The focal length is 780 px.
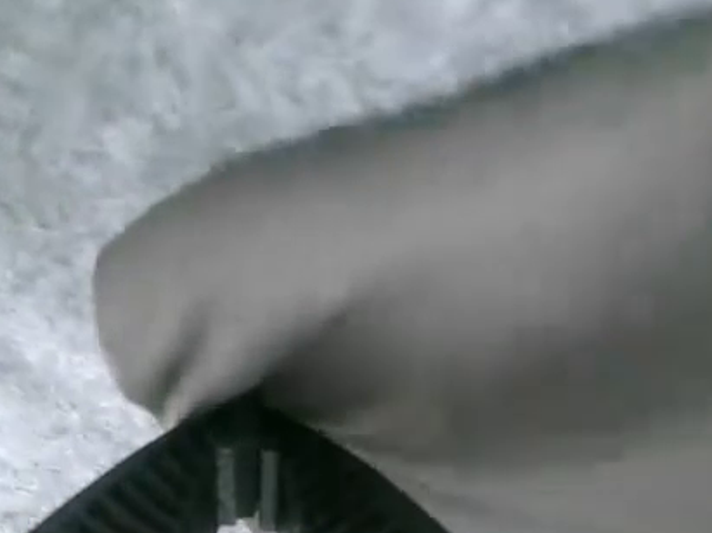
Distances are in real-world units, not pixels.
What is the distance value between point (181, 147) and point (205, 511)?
0.172ft

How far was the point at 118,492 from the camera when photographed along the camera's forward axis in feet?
0.335

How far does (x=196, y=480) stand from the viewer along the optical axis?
0.109 metres

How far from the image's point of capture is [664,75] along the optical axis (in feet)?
0.326

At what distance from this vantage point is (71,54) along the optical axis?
0.104 m

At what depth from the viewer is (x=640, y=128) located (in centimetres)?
9.9

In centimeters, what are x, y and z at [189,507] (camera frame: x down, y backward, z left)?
(3.3, -10.3, 2.2)

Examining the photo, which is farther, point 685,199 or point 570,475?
point 570,475

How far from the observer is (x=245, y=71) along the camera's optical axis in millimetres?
104

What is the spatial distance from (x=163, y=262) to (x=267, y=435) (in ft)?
0.105

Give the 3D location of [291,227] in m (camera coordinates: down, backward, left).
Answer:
(-0.006, -0.111, 0.009)

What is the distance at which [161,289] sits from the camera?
4.72 inches

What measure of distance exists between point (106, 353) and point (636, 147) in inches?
3.59

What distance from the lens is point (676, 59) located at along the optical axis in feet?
0.324

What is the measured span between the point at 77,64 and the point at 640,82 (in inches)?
2.87

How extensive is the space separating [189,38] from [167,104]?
1.0 centimetres

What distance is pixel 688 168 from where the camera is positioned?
0.099 meters

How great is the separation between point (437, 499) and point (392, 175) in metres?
0.070

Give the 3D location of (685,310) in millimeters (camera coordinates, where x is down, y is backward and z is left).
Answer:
(6, -112, -46)

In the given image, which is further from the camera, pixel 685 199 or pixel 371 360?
pixel 371 360
